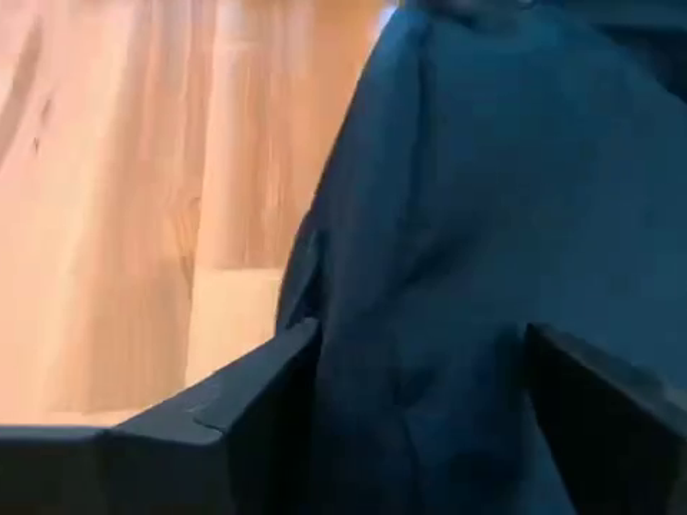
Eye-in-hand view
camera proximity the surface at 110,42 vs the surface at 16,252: surface at 16,252
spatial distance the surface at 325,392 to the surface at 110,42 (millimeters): 248
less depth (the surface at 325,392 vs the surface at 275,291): surface at 325,392
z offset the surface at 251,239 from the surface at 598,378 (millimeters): 135
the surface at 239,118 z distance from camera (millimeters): 242
